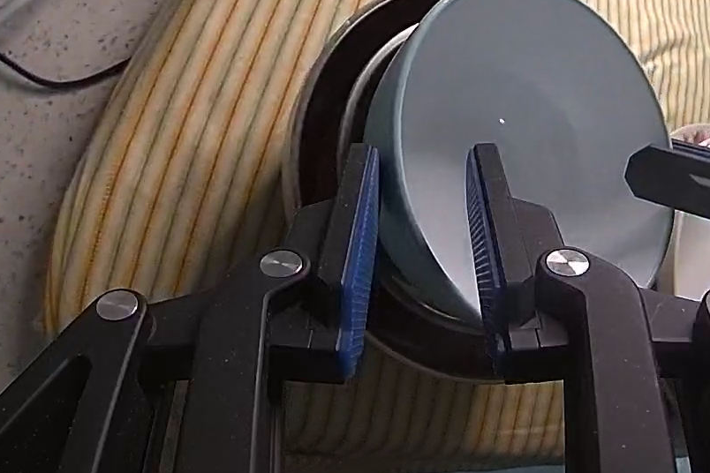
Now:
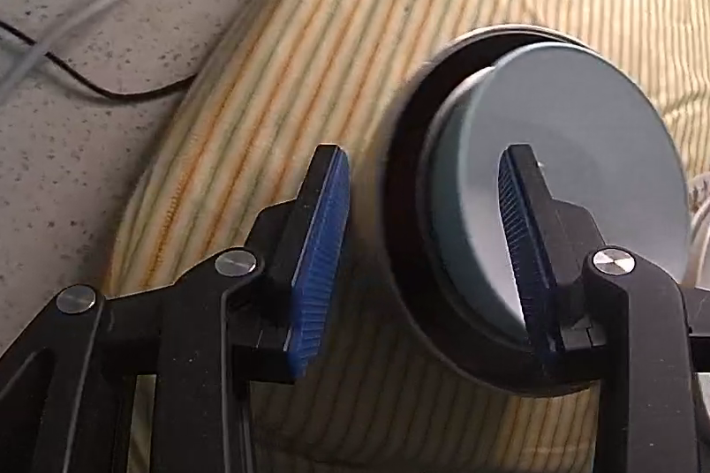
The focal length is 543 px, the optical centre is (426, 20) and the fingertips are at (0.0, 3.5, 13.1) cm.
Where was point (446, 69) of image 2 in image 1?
[378, 24]
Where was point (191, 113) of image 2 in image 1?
[123, 96]
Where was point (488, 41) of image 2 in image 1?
out of view
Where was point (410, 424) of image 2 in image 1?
[371, 413]
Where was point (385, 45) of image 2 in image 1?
[324, 9]
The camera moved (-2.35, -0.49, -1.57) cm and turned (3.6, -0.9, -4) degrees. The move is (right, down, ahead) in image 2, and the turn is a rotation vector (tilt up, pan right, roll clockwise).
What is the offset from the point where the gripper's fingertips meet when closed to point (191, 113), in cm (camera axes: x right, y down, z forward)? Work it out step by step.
In image 1: (123, 96)
Lens distortion: too large to triangulate
Depth by eye ≈ 21.0 cm
Right of the camera ≈ -9.8 cm
Down from the camera ≈ 3.9 cm
From the fingertips = (right, down, depth) - fingertips = (-9.8, 3.9, 21.0) - (0.0, 3.5, 13.1) = (-9.8, 0.4, 7.9) cm
Would the fingertips close on that exact spot? no
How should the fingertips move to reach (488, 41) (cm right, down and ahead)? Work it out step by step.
In image 1: out of view, so can't triangulate
Depth by eye ≈ 20.2 cm
Right of the camera = (x - centre x) * depth / focal length = (488 - 426) * 20.2 / 543 = 2.3 cm
Down from the camera = (y - centre y) * depth / focal length = (41 - 20) * 20.2 / 543 = 0.8 cm
From the fingertips = (right, down, depth) - fingertips = (2.3, 0.8, 20.2) - (0.0, 3.5, 13.1) = (2.3, -2.7, 7.1) cm
Would the fingertips close on that exact spot? no
